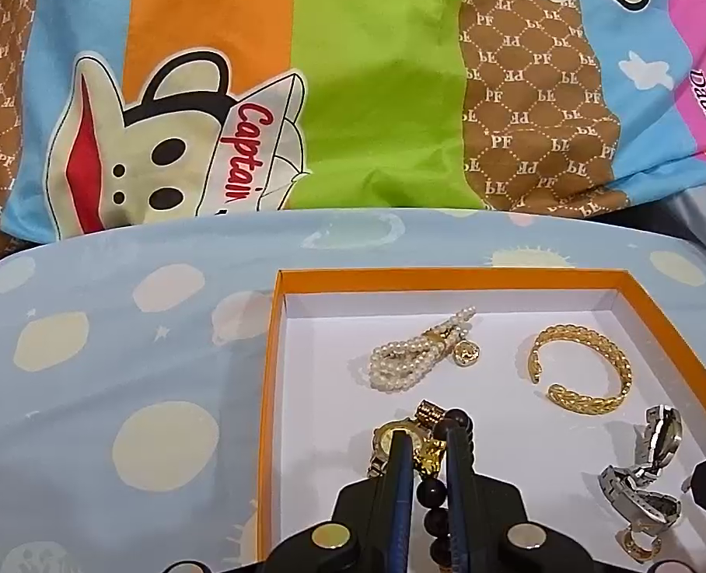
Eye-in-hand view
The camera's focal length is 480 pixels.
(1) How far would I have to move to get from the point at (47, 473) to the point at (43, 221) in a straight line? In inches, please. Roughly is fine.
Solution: 10
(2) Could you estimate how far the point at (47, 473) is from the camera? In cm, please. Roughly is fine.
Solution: 17
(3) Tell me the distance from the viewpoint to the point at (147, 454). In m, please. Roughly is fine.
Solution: 0.19
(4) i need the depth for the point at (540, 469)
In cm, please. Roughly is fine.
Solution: 18
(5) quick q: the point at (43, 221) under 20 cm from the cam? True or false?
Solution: false
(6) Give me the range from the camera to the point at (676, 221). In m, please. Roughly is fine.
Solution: 0.38
